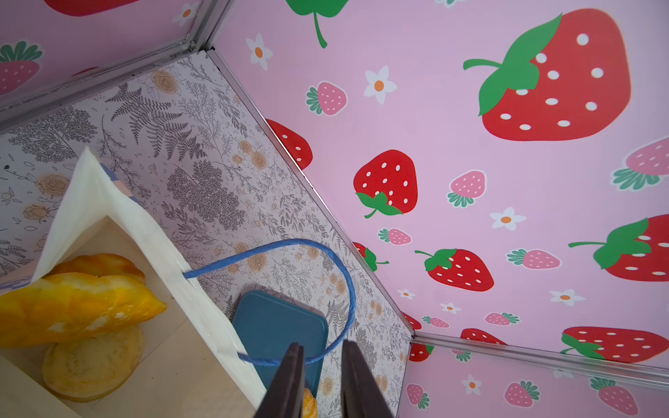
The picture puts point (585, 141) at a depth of 35.9 cm.
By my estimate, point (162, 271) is 19.2 cm from the camera.
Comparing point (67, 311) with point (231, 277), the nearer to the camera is point (67, 311).
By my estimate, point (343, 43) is 41.5 cm from the camera.
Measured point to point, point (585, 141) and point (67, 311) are 68.3 cm apart.
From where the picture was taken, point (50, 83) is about 33.9 cm away.
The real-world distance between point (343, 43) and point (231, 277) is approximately 45.7 cm.
